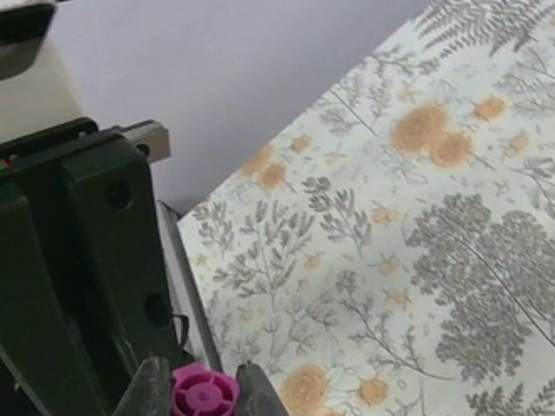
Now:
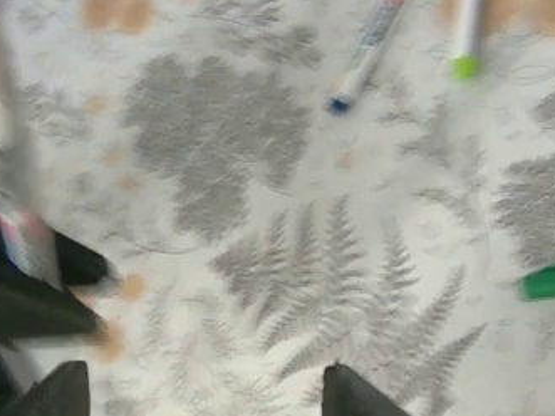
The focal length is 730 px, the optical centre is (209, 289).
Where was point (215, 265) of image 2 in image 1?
[471, 401]
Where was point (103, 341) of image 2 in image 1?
out of view
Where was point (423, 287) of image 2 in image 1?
out of view
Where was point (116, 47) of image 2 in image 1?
[420, 172]
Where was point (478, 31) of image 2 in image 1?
out of view
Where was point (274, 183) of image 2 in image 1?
out of view
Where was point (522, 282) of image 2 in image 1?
out of view
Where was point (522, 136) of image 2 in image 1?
out of view
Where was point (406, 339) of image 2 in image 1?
out of view
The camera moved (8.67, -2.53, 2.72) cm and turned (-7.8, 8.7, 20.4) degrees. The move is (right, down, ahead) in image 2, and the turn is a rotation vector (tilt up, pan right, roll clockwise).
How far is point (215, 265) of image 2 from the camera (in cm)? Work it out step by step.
Same point in image 1: (471, 401)
Lens distortion: small
Corrected for the turn = (471, 401) rotated by (7.8, -8.7, -20.4) degrees = (357, 226)
Shift in x = 357 − 215 = 142 px
Pixels from centre = 357 − 209 = 148 px
Depth = (focal length × move right − pixels from centre × move ahead) / shift = (730 × 8.67 − 148 × 2.72) / 142 = (6329.1 − 402.56) / 142 = 5926.54 / 142 = 41.7 cm
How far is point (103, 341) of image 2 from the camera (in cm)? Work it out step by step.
Same point in image 1: out of view, so can't triangulate
Estimated depth ≈ 46.6 cm
